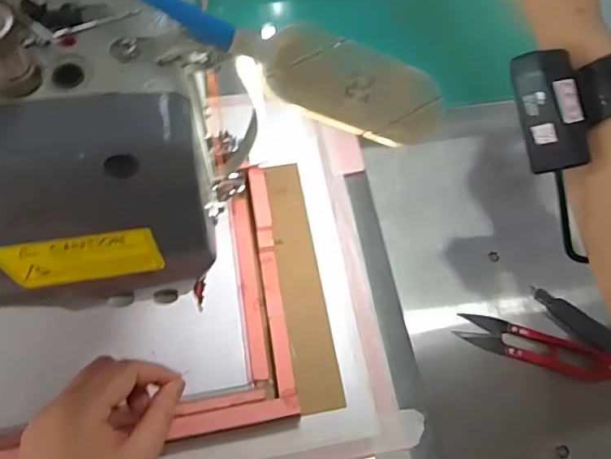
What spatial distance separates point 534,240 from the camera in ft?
1.447

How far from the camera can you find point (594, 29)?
31.7 centimetres

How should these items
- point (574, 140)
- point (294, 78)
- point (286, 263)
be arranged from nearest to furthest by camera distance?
point (294, 78), point (574, 140), point (286, 263)

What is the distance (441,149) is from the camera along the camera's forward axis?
48.1cm

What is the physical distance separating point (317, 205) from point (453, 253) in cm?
12.0

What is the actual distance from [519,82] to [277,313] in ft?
0.750

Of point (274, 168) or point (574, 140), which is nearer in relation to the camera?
point (574, 140)

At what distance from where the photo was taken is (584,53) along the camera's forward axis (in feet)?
1.044

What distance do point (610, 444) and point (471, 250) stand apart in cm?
16.5

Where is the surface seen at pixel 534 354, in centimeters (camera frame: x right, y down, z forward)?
(17.3, 9.3, 40.3)

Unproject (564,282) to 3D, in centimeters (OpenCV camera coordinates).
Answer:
(21.0, 4.2, 42.7)

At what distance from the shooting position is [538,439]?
385mm

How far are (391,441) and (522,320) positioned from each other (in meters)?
0.139

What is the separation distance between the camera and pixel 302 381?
0.394 meters

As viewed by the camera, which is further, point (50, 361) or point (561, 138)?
point (50, 361)

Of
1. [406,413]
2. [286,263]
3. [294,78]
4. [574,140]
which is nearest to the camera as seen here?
[294,78]

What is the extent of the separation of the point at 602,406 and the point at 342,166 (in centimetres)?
26.7

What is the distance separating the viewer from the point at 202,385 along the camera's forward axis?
390mm

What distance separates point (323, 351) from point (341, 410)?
1.68 inches

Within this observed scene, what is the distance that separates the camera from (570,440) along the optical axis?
1.255 ft

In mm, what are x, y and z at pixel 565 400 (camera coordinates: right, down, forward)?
(191, 124, 392)

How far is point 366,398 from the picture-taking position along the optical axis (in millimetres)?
388

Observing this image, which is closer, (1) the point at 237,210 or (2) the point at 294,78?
(2) the point at 294,78
